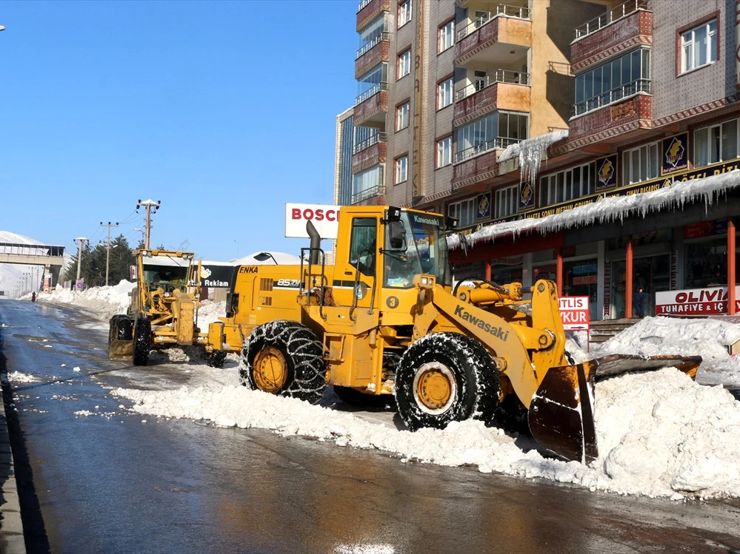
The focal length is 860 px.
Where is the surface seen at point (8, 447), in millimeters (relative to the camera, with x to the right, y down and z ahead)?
(-3776, 1788, 9027)

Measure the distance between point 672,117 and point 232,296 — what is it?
52.4ft

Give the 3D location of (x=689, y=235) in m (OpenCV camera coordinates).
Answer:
(10.32, -1.34, 27.86)

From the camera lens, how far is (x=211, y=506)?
277 inches

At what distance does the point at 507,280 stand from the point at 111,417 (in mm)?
28558

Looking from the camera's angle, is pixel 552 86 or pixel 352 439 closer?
pixel 352 439

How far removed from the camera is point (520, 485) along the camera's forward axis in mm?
8160

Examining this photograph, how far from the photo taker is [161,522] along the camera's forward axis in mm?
6485

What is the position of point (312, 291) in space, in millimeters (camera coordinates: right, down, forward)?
(-878, 225, 13128)

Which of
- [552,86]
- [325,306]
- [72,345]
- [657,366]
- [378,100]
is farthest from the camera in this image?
[378,100]

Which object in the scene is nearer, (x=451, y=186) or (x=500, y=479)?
(x=500, y=479)

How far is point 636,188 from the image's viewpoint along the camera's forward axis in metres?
28.8

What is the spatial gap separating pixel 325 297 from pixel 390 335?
1474mm

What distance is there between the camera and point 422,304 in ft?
38.2

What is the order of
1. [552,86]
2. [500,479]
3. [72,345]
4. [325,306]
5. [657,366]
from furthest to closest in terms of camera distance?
[552,86], [72,345], [325,306], [657,366], [500,479]

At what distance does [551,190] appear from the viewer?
3373cm

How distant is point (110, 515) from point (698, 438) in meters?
5.35

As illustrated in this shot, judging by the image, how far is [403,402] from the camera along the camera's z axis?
10639 millimetres

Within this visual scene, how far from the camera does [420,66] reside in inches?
1654

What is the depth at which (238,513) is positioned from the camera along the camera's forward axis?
6.80 m

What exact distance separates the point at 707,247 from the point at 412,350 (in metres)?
19.5

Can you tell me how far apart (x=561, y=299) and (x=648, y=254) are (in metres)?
12.0

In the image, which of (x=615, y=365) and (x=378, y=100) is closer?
(x=615, y=365)
